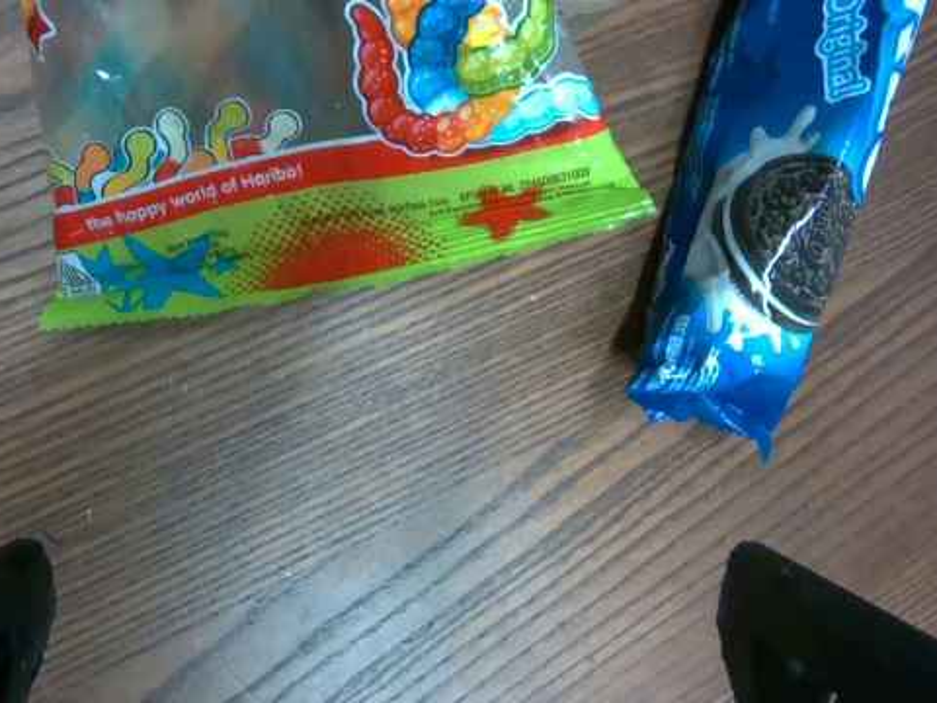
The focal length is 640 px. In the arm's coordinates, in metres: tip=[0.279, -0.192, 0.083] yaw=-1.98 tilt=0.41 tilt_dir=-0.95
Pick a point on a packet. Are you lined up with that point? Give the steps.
Packet: pixel (307, 145)
Spot straight below the gripper: (303, 433)
Error right in the image ≈ -0.003 m
Error up in the image ≈ 0.073 m
Image right, in the arm's axes = (cos(yaw), sin(yaw)) = (cos(-1.98), sin(-1.98)) = (-0.398, -0.917)
Image up, in the arm's axes = (-sin(yaw), cos(yaw)) = (0.917, -0.398)
Move = error right · image right + error up · image up = -0.003 · (-0.398, -0.917) + 0.073 · (0.917, -0.398) = (0.068, -0.026) m
Goal = tip + move = (0.279, -0.192) + (0.068, -0.026) = (0.347, -0.218) m
Distance to move = √(0.068² + (-0.026)²) = 0.073 m
Lined up (within 0.02 m)? 0.073 ≥ 0.02, so no
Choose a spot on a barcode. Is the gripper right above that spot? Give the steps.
Barcode: pixel (82, 286)
Spot straight below the gripper: (303, 433)
Error right in the image ≈ -0.056 m
Error up in the image ≈ 0.042 m
Image right, in the arm's axes = (cos(yaw), sin(yaw)) = (cos(-1.98), sin(-1.98)) = (-0.398, -0.917)
Image up, in the arm's axes = (-sin(yaw), cos(yaw)) = (0.917, -0.398)
Move = error right · image right + error up · image up = -0.056 · (-0.398, -0.917) + 0.042 · (0.917, -0.398) = (0.061, 0.035) m
Goal = tip + move = (0.279, -0.192) + (0.061, 0.035) = (0.340, -0.157) m
Distance to move = √(0.061² + 0.035²) = 0.070 m
Lined up (within 0.02 m)? 0.070 ≥ 0.02, so no
